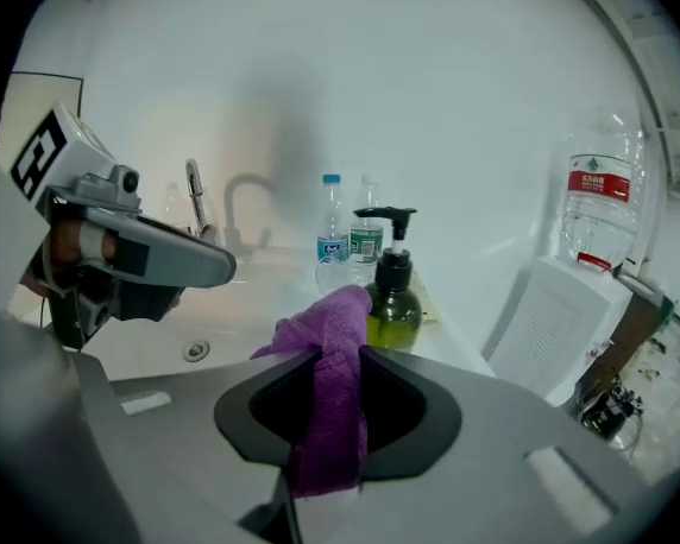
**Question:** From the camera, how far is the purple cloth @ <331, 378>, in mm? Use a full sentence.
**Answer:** The distance between the lens and the purple cloth @ <331, 378> is 88 mm.

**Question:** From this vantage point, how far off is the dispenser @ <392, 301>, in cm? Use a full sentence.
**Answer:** The camera is separated from the dispenser @ <392, 301> by 13 cm.

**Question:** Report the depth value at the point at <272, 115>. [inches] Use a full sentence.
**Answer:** From the lens, the point at <272, 115> is about 12 in away.

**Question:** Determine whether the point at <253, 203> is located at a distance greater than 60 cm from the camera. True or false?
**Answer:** False

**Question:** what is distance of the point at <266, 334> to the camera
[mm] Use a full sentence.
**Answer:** In this image, the depth of the point at <266, 334> is roughly 395 mm.

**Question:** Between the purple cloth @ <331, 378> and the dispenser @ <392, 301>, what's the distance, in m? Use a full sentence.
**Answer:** The straight-line distance between the purple cloth @ <331, 378> and the dispenser @ <392, 301> is 0.07 m.

